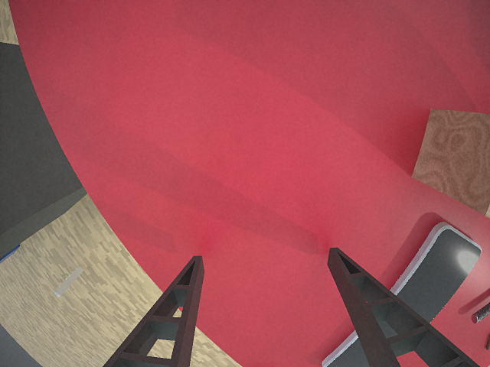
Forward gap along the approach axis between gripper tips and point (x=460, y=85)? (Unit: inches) 0.3 in ahead.
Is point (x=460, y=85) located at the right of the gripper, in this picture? Yes
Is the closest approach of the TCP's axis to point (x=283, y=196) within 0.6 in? No
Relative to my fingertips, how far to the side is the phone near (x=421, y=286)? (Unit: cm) Something like 11.0 cm to the right.
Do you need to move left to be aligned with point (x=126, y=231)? Yes
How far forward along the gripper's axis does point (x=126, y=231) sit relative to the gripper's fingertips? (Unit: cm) Around 1.0 cm to go.
